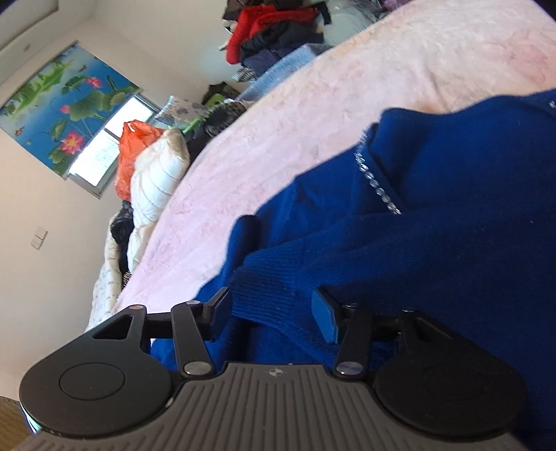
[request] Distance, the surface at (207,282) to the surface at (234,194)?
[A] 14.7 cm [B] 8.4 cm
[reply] [A]
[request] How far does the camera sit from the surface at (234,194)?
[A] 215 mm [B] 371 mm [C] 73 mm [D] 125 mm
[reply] [B]
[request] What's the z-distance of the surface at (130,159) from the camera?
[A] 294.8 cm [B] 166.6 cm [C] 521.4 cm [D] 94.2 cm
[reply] [D]
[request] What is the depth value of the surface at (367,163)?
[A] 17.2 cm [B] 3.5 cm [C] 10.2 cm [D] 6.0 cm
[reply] [A]
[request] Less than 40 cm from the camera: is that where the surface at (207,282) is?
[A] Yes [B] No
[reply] [A]
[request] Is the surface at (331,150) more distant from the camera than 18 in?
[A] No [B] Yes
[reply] [A]
